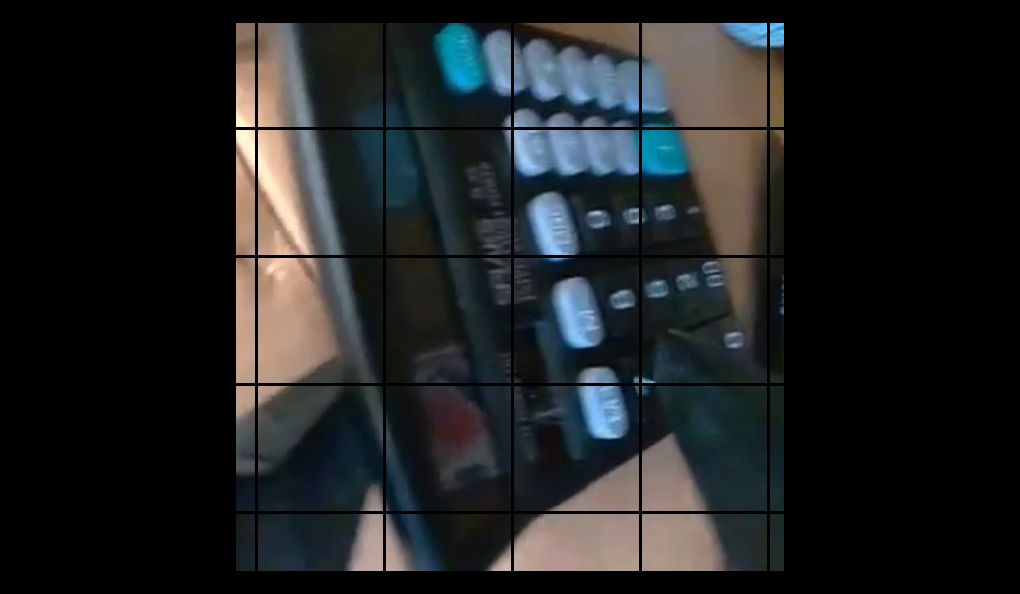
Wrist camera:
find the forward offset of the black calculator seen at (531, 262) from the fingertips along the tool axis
0.6 centimeters
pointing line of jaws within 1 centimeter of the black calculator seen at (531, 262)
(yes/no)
No
